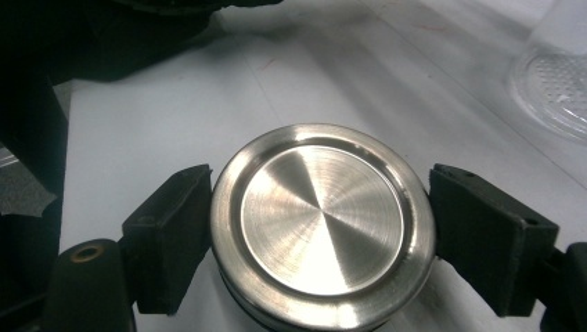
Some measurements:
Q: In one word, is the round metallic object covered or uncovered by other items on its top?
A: Uncovered
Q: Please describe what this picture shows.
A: A round, brushed-metal object is positioned between two black gripper fingers above a white surface, with a clear item at the upper right.
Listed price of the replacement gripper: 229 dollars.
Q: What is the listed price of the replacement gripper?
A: The listed price of the replacement gripper is 229 dollars.
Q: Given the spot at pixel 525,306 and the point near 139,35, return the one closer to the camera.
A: the spot at pixel 525,306
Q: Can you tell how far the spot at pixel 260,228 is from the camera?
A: 8 cm
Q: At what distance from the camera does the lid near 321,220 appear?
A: 8 cm
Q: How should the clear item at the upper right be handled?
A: Gently, without squeezing it.
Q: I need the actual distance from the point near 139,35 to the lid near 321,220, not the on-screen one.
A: 16 cm
